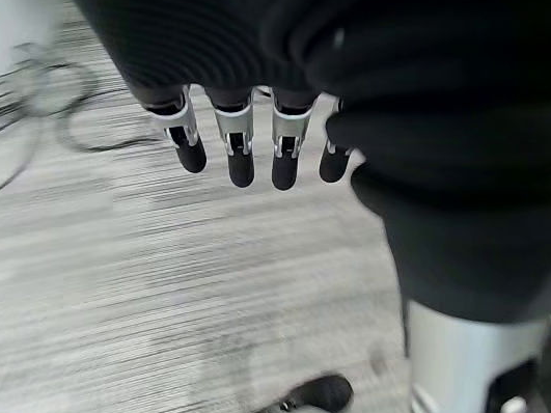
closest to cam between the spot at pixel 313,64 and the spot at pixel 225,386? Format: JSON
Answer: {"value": "spot at pixel 313,64"}
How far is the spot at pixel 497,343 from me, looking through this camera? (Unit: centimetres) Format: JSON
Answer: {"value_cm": 6.8}
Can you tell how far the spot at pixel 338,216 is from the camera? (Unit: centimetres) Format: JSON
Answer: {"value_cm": 62.7}
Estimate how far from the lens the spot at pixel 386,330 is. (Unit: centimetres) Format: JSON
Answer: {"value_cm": 53.3}
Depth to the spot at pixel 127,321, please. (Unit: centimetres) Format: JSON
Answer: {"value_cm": 51.6}
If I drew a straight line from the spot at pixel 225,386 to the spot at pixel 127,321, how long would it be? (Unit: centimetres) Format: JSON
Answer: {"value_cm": 19.0}
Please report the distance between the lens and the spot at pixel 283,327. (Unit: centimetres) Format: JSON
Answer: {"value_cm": 52.6}
